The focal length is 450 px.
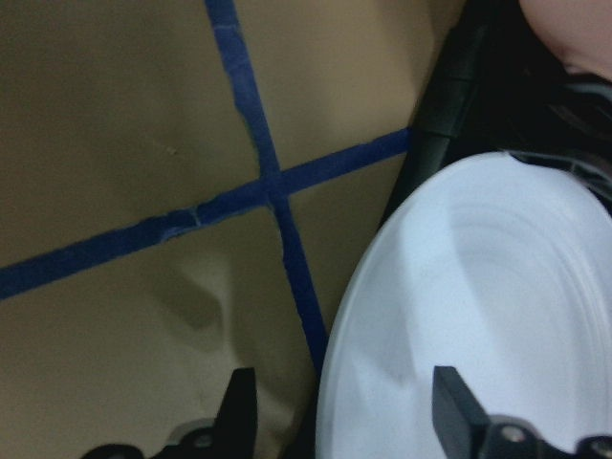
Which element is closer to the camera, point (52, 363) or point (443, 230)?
point (52, 363)

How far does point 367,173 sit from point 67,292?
122mm

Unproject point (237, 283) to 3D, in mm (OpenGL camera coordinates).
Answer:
(-30, -22, -177)

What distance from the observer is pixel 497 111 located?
179 millimetres

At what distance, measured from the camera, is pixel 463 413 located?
0.386 ft

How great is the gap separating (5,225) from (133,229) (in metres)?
0.038

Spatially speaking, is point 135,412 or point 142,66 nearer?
point 142,66

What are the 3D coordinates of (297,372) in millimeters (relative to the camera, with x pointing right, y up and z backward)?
(-7, -64, -199)

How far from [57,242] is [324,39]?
0.388ft

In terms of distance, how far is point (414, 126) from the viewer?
193mm

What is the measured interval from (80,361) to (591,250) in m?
0.229

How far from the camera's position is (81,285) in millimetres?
154

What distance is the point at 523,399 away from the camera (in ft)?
0.745

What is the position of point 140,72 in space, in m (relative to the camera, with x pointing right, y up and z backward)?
(-0.056, 0.051, -0.145)

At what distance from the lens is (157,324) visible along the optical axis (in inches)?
6.60

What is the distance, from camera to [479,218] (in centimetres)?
19.5

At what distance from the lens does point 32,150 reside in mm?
138

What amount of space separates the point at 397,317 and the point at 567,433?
0.425ft

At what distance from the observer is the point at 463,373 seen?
0.685ft

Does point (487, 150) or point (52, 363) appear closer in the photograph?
point (52, 363)

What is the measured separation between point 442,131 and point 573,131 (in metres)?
0.048
